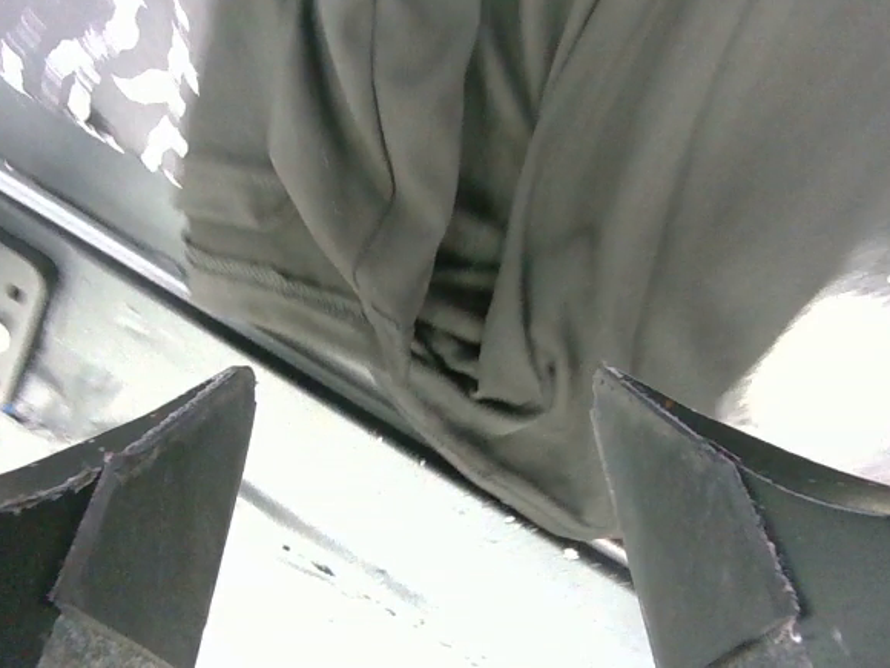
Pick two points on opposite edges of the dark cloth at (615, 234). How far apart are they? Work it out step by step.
Physical size: about 21.1 cm
Opposite edges: (187, 234), (861, 234)
Size in the image = 861 - 187 = 674 px
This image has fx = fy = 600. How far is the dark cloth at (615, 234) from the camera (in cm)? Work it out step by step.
Depth = focal length * physical size / size in the image = 600 * 21.1 / 674 = 18.8 cm
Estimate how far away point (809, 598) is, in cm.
6.5
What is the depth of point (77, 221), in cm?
23.0
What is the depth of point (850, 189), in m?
0.173
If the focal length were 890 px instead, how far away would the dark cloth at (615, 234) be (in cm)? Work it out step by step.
Depth = focal length * physical size / size in the image = 890 * 21.1 / 674 = 27.9 cm
